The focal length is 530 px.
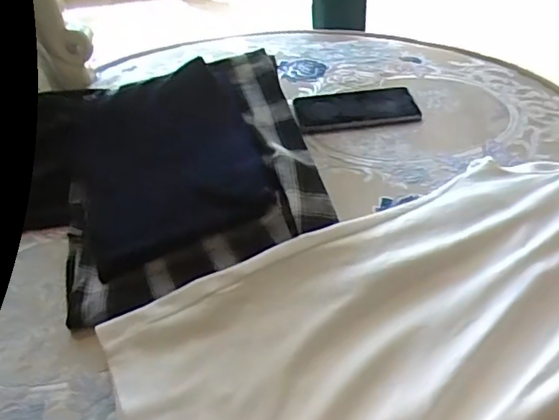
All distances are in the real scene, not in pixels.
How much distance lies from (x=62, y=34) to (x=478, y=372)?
2.495 feet

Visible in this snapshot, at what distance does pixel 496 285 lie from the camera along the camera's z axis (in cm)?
46.3

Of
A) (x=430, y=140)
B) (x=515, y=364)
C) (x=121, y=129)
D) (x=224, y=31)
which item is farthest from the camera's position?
(x=224, y=31)

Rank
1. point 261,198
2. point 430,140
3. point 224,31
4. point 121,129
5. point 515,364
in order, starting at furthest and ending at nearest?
1. point 224,31
2. point 430,140
3. point 121,129
4. point 261,198
5. point 515,364

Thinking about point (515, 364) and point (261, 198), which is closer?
point (515, 364)

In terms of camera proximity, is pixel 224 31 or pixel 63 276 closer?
pixel 63 276

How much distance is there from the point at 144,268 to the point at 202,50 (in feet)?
1.622

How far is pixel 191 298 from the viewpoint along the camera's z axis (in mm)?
459

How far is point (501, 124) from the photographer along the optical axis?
2.208ft

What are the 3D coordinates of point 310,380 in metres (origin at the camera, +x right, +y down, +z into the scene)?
(0.024, 0.134, 0.420)

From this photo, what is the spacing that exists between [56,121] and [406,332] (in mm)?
449

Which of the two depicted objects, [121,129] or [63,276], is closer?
[63,276]

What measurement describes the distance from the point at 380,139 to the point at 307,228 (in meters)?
0.211

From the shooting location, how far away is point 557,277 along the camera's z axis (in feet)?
1.542

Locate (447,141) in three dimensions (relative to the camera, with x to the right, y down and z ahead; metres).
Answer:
(0.207, -0.084, 0.655)

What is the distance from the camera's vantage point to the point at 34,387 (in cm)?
43.5

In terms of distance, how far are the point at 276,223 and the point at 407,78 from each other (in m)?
0.385

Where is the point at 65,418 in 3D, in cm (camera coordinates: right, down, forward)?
(-16.6, 16.2, 41.5)

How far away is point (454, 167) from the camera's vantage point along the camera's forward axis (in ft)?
2.019

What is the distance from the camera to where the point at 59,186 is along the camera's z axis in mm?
582

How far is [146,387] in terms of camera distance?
16.28 inches

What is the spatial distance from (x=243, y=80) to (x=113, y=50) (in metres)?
1.591

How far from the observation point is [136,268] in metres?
0.503
